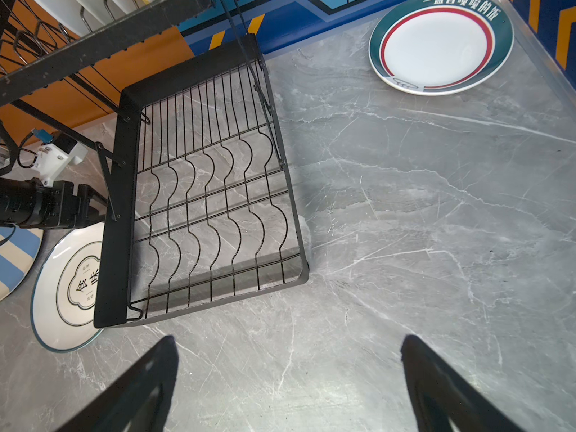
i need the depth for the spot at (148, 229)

0.439 m

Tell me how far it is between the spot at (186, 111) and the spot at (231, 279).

0.339 m

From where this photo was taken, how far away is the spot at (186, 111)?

0.496 m

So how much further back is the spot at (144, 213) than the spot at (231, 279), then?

0.084 m

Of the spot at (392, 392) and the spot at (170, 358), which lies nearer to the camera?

the spot at (170, 358)

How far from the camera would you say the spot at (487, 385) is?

0.260 m

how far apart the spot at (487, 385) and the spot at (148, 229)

0.519 m

